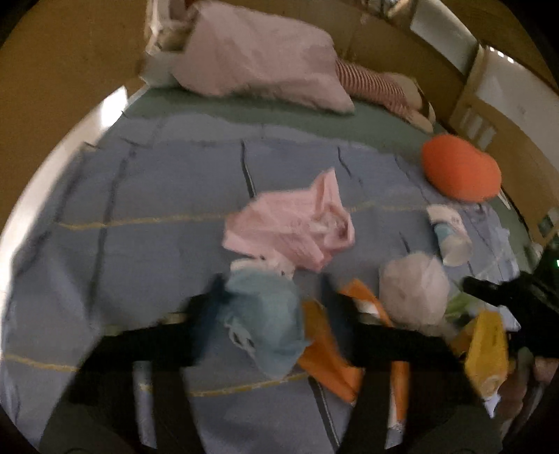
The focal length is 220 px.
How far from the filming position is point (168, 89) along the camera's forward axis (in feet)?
1.38

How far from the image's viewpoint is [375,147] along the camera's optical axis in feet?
1.31

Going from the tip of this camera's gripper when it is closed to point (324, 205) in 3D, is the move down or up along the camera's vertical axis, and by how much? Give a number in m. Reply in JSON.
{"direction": "up", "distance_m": 0.053}

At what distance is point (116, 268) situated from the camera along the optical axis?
5.82 inches

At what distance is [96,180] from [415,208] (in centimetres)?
46.0

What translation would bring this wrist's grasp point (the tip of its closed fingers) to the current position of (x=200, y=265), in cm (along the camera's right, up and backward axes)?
(-5.8, 0.2, -3.9)

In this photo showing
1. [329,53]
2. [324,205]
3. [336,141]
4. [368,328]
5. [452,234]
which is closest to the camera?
[368,328]

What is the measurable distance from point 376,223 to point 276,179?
0.443ft

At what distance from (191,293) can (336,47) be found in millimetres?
1197

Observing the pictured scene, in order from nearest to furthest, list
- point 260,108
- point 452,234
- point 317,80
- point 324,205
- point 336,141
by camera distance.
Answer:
point 324,205, point 452,234, point 336,141, point 260,108, point 317,80

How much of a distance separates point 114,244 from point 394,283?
25.4 cm

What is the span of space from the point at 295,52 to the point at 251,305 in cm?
59.7

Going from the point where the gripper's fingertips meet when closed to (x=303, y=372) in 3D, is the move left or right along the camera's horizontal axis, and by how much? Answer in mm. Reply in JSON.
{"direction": "right", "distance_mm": 24}

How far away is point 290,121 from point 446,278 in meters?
0.37

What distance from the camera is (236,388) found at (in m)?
0.12

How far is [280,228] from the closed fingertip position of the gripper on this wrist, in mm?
38

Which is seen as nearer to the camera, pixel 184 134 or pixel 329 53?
pixel 184 134

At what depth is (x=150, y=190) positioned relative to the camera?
0.21 metres

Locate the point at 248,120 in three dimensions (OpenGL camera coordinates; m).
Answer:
(-0.040, 0.189, -0.352)

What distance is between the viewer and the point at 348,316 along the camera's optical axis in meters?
0.08

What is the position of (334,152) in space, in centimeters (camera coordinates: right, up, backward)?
(10.5, 12.1, -33.2)

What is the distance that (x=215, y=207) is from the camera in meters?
0.21

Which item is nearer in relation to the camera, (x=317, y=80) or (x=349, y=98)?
(x=317, y=80)

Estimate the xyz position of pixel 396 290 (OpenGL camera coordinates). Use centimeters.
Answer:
(10.8, -5.5, -15.7)

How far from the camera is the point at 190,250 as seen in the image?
0.577ft

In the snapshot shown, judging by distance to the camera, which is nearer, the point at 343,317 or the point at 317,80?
the point at 343,317

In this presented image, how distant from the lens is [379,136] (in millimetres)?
462
